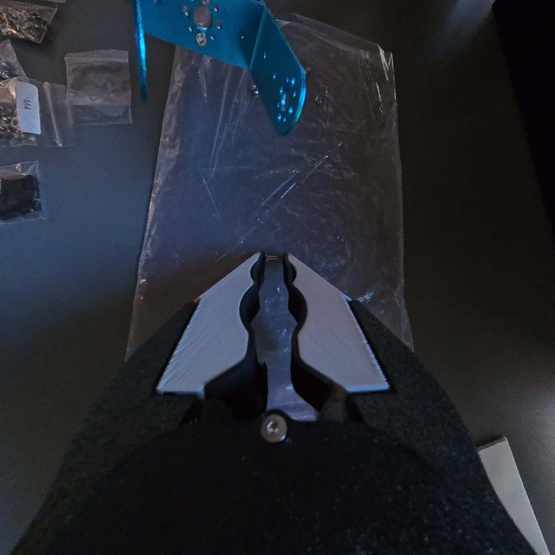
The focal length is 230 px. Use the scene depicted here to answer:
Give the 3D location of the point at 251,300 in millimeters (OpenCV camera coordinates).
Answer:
(-11, 10, 99)

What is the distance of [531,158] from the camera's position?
0.639 ft

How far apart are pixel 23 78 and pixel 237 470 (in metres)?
0.260

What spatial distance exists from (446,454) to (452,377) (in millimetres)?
135

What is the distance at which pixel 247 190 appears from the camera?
0.533 feet

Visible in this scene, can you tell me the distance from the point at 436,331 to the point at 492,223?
0.326 ft

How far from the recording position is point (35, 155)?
0.150 meters

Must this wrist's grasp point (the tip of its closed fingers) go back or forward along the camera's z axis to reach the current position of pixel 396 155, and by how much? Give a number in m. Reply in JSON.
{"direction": "forward", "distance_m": 0.028}

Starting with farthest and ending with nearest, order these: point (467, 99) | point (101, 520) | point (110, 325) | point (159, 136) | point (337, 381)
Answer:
point (467, 99)
point (159, 136)
point (110, 325)
point (337, 381)
point (101, 520)

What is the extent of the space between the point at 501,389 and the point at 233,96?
0.920 ft

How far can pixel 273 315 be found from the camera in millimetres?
150

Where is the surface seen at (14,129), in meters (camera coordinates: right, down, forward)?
(-0.169, -0.095, 0.149)

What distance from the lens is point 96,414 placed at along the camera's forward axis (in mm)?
57

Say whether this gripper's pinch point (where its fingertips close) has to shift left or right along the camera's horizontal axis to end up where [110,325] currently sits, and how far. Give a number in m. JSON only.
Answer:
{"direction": "left", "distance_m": 0.099}

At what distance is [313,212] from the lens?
6.51 inches

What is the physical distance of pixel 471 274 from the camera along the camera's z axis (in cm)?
17.1

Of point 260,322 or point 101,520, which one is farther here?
point 260,322

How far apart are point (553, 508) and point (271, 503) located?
0.234 m

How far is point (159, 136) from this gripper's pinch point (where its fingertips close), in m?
0.117

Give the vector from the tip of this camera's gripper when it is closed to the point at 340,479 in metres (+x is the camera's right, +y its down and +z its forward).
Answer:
(0.012, 0.053, -0.109)

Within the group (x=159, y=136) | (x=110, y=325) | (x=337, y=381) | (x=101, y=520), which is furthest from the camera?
(x=159, y=136)

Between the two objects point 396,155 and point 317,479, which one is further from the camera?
point 396,155

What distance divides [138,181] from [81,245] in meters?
0.054

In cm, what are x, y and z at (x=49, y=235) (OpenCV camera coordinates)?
(-14.0, -2.6, 14.3)

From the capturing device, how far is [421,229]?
17.2 cm

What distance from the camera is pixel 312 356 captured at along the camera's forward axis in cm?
7.2
